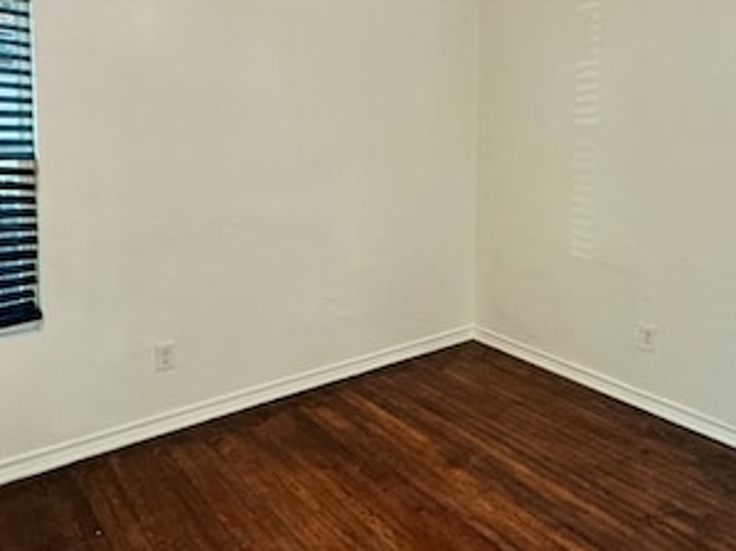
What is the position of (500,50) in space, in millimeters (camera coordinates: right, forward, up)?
(819, 3621, 1385)

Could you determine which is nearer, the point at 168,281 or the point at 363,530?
the point at 363,530

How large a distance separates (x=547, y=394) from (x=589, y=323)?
0.44 metres

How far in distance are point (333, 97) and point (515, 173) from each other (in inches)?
47.4

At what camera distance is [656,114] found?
2.88 m

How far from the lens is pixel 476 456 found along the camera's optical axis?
9.48ft

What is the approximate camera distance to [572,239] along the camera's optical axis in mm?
3441

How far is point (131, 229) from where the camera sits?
2879 mm

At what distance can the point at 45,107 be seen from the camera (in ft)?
8.41

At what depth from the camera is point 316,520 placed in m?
2.52

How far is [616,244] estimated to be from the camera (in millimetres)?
3212

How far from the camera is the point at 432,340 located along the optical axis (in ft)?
13.3

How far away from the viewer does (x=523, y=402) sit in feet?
11.0

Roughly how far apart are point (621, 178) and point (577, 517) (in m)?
1.59

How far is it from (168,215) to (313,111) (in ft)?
2.91

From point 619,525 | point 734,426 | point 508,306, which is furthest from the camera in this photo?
point 508,306

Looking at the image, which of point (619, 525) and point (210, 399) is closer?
point (619, 525)

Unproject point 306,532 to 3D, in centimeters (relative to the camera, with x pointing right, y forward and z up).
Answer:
(-20, 246, -86)

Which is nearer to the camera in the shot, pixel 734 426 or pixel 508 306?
pixel 734 426

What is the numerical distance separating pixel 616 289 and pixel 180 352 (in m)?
2.17

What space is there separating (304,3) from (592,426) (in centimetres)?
250

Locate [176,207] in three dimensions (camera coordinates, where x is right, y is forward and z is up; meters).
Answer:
(-0.86, 2.96, 0.34)

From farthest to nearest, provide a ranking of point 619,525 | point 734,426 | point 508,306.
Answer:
1. point 508,306
2. point 734,426
3. point 619,525
